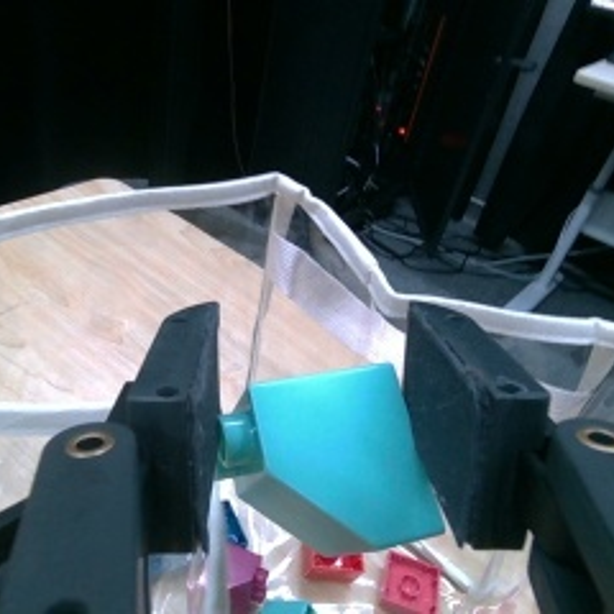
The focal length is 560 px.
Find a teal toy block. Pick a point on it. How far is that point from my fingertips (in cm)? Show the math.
Where the fingertips would meet: pixel (311, 339), depth ≈ 11.2 cm
Teal toy block: pixel (318, 456), depth ≈ 9.6 cm
Forward = object depth - fingertip depth = 9.6 - 11.2 = -1.6 cm
Right of the fingertips ≈ 0.0 cm
Down from the fingertips ≈ 1.9 cm
Distance = √(forward² + right² + down²) = √((-1.6)² + 0.0² + 1.9²) = 2.5 cm
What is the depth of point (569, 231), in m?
1.720
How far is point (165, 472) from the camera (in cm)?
7.3
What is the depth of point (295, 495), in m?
0.095
